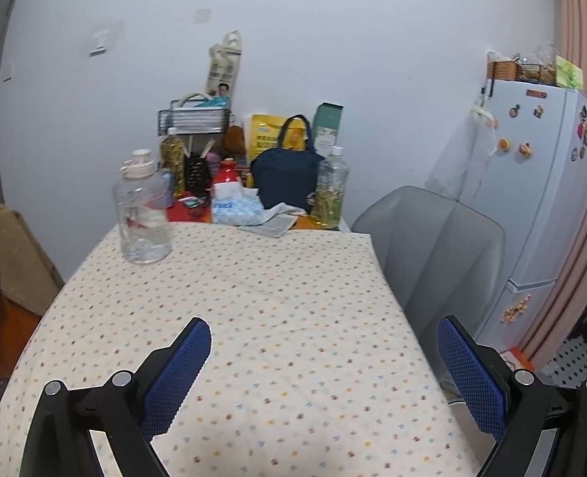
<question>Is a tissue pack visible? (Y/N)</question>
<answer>Y</answer>
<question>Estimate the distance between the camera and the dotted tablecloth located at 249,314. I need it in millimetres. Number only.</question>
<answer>467</answer>
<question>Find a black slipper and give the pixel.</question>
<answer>not found</answer>
